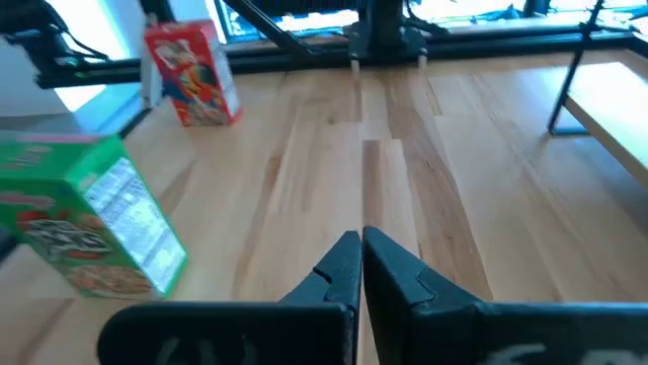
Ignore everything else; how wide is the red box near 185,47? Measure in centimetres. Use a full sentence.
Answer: A gripper closing on the red box near 185,47 needs an opening of about 8 centimetres.
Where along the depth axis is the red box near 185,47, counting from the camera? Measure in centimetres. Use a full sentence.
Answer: The red box near 185,47 has a depth from the camera of 37 centimetres.
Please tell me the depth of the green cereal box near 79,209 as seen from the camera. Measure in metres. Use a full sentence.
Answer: The range from the camera to the green cereal box near 79,209 is 0.18 metres.
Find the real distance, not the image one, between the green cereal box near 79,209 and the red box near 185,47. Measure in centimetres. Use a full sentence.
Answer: As the crow flies, the green cereal box near 79,209 to the red box near 185,47 is 26 centimetres.
